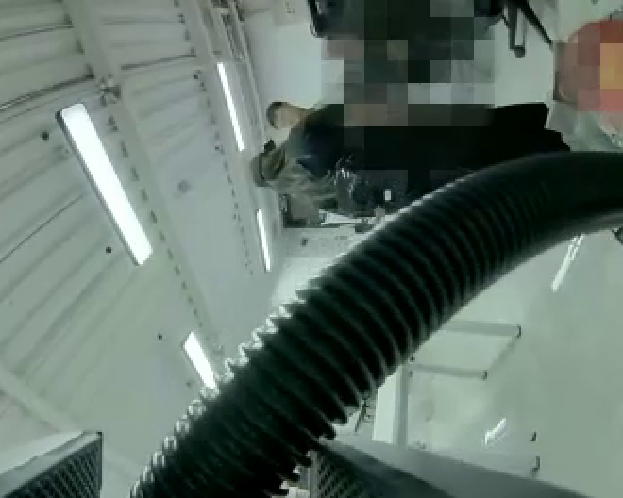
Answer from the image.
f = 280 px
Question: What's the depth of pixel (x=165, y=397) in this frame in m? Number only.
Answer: 2.74

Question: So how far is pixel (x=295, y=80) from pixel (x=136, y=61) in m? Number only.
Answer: 3.30

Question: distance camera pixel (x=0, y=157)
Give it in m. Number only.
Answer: 1.08

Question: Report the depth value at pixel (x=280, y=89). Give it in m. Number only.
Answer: 5.29

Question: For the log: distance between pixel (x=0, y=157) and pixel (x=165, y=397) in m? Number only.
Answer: 2.97

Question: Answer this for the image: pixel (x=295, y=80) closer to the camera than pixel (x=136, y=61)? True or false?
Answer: false

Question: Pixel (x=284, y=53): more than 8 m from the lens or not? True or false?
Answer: false

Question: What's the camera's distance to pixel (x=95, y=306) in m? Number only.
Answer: 1.86

